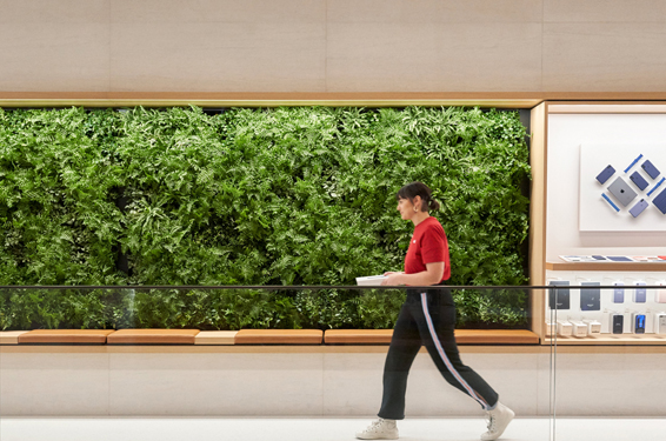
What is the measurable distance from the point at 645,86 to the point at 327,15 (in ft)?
8.64

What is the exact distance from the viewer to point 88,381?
10.2ft

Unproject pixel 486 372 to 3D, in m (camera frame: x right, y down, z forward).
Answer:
(0.73, 0.72, 3.01)

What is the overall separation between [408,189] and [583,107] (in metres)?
2.33

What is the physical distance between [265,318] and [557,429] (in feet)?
4.89

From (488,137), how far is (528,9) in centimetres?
106

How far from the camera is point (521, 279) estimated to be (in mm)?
5517

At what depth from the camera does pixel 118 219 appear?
18.6 feet

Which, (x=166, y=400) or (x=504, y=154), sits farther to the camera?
(x=504, y=154)

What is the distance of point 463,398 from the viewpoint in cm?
304

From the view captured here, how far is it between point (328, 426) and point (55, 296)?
1.43 meters

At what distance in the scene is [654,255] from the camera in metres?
5.44

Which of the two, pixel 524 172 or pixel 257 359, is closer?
pixel 257 359

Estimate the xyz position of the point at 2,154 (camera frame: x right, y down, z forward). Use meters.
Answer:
(-2.77, -0.55, 5.67)

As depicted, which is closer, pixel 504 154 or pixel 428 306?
pixel 428 306

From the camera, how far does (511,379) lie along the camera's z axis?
3.01 metres

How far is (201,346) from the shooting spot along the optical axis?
10.0ft

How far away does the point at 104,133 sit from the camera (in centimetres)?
576

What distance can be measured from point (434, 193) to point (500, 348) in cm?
270

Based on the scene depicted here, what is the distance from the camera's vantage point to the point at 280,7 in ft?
17.6

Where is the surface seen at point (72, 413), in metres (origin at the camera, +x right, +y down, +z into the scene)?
(-1.24, 0.93, 3.14)
